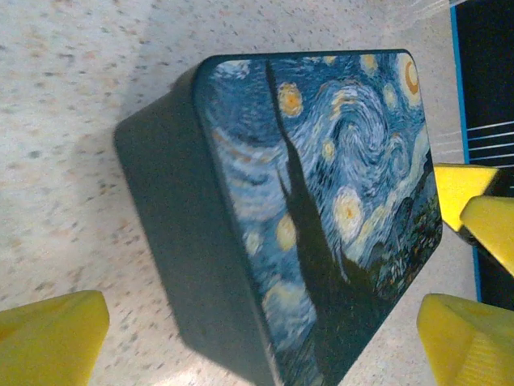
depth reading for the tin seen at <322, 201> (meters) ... 0.123
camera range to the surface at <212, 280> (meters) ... 0.112
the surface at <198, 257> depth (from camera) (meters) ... 0.115
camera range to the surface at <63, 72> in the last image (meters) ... 0.131
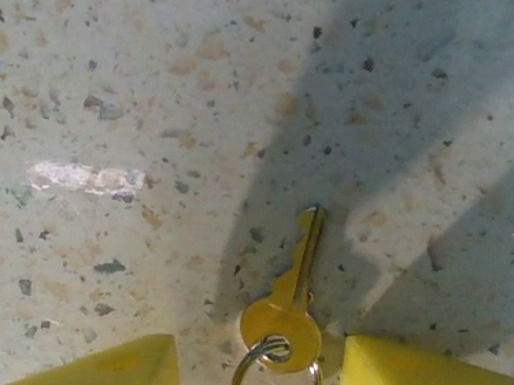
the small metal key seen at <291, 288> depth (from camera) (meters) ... 0.089
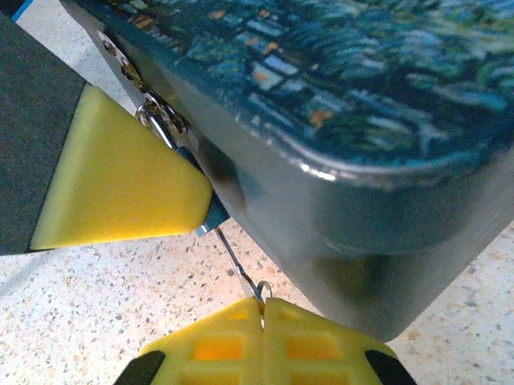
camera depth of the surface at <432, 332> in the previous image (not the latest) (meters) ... 0.089
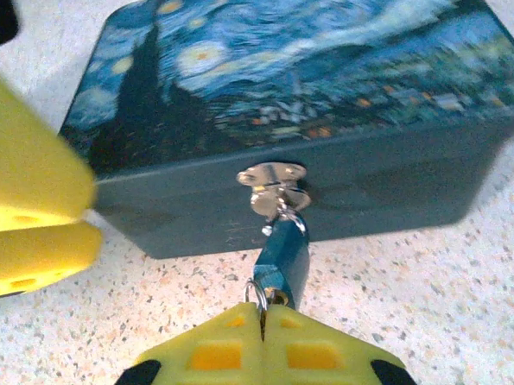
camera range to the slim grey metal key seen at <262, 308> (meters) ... 0.087
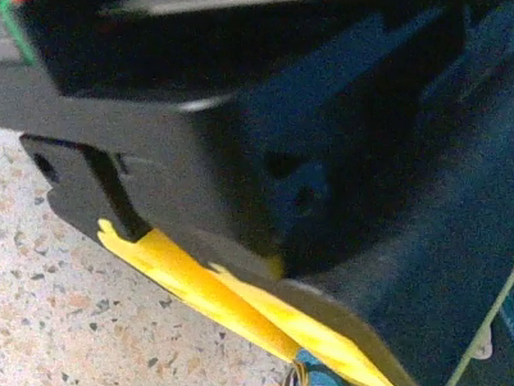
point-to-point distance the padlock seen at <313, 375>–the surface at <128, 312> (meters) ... 0.067
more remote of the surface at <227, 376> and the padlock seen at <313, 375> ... surface at <227, 376>
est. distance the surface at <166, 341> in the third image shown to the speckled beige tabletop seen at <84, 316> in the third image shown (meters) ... 0.148
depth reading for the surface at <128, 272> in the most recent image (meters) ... 0.145
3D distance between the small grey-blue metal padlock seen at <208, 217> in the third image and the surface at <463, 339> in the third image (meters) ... 0.095
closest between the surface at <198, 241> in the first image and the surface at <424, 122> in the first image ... surface at <198, 241> in the first image
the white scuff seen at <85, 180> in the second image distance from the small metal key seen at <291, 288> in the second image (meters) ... 0.038
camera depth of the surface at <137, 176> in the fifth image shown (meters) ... 0.051
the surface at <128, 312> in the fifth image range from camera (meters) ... 0.141
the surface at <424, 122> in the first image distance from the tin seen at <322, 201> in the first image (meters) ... 0.127
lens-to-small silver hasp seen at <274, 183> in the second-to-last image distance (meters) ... 0.121
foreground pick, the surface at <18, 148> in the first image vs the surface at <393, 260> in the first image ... surface at <18, 148> in the first image
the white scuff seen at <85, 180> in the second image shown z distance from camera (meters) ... 0.089
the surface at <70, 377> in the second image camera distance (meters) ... 0.076
